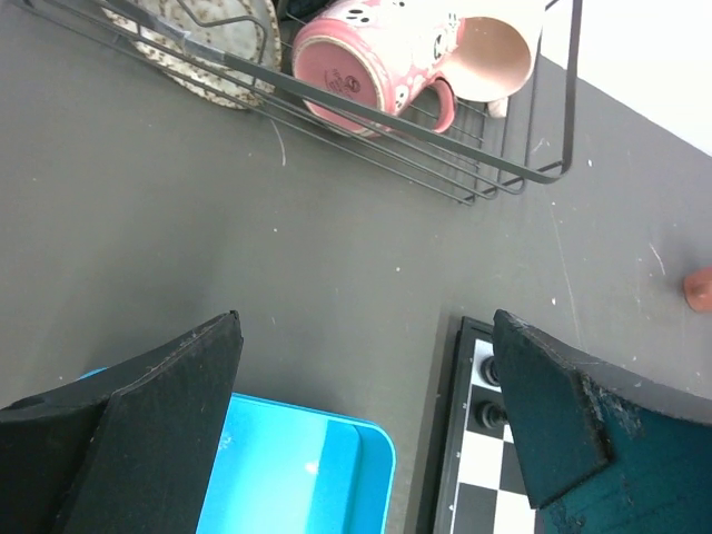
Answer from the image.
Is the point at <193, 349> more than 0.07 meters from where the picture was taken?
Yes

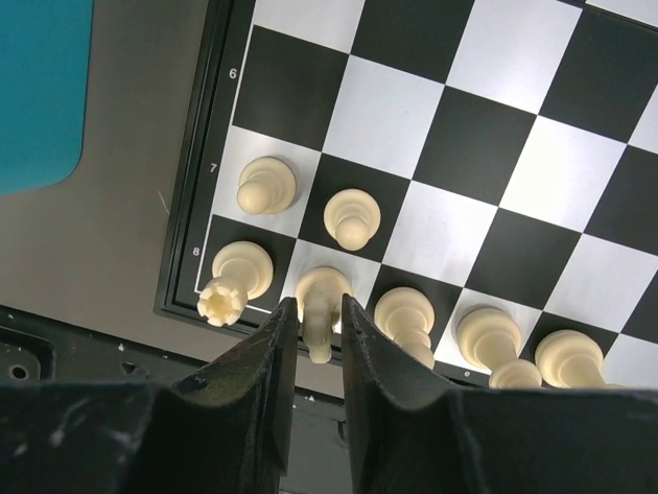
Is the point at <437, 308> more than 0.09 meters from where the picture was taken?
Yes

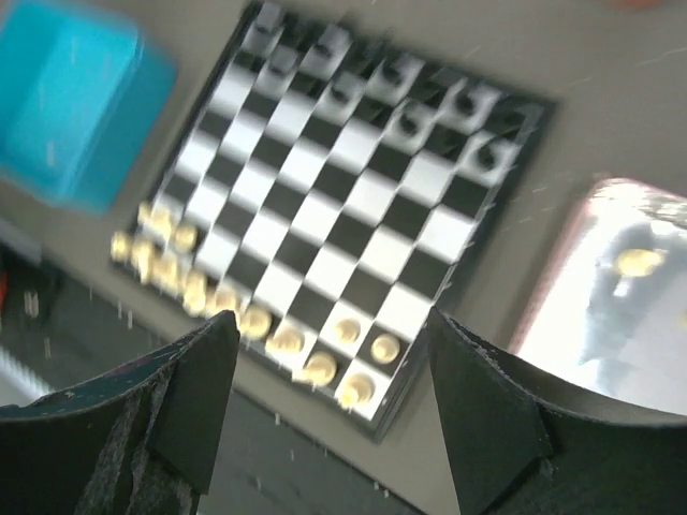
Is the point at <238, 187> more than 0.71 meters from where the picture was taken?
No

